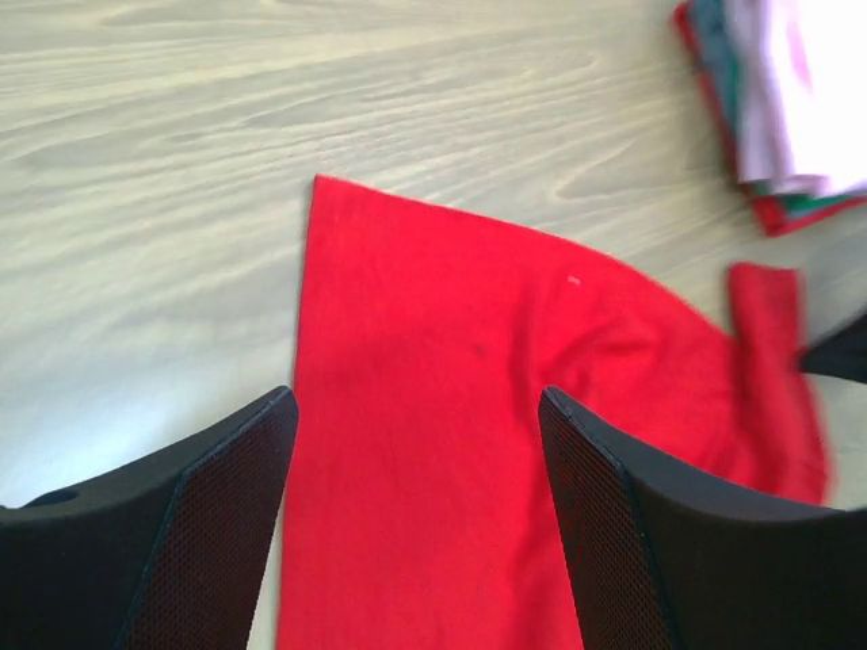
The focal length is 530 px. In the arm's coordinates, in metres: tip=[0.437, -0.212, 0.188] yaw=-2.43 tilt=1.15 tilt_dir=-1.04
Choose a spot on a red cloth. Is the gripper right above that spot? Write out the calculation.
Red cloth: pixel (443, 314)
Spot straight below the gripper: (320, 428)
Gap right in the image ≈ 0.071 m
Gap up in the image ≈ 0.071 m
Image right, in the arm's axes = (cos(yaw), sin(yaw)) = (cos(-2.43), sin(-2.43)) = (-0.757, -0.653)
Image up, in the arm's axes = (-sin(yaw), cos(yaw)) = (0.653, -0.757)
Move = gap right × image right + gap up × image up = 0.071 × (-0.757, -0.653) + 0.071 × (0.653, -0.757) = (-0.007, -0.100) m
Goal = tip + move = (0.437, -0.212) + (-0.007, -0.100) = (0.430, -0.312) m
Distance to move = √((-0.007)² + (-0.100)²) = 0.100 m
Lined up (within 0.02 m)? 0.100 ≥ 0.02, so no
